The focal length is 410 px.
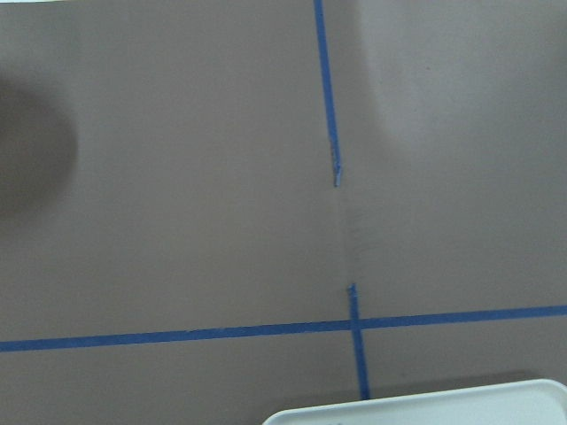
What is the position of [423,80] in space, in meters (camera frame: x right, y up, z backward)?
(0.161, 0.155, -0.473)

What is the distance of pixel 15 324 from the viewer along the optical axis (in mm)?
407

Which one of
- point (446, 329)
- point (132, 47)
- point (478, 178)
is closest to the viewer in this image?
point (446, 329)

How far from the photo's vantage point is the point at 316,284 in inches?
16.51

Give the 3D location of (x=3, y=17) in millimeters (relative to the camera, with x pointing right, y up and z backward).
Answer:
(-332, 235, -485)

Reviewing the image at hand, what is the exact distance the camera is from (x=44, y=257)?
42.2 cm

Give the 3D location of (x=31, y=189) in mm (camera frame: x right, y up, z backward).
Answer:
(-269, 28, -438)

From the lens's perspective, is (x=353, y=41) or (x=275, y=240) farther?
(x=353, y=41)

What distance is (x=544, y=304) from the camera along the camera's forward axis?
1.370 ft

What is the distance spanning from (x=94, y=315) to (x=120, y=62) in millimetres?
283

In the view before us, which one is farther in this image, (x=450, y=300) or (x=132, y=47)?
(x=132, y=47)

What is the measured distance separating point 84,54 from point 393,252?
0.414m

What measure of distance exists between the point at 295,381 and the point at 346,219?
0.557 feet

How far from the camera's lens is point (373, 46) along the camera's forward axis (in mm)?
482

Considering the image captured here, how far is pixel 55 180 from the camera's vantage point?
0.441 metres

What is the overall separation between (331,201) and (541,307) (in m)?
0.238

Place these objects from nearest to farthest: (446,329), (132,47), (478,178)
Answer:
(446,329) → (478,178) → (132,47)

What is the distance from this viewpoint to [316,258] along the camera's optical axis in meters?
0.425

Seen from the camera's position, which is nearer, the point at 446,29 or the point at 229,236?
the point at 229,236

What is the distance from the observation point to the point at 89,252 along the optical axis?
424 mm

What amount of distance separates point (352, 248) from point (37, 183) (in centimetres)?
34.1

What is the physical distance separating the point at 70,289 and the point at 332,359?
27.1cm

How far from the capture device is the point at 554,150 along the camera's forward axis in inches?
17.94
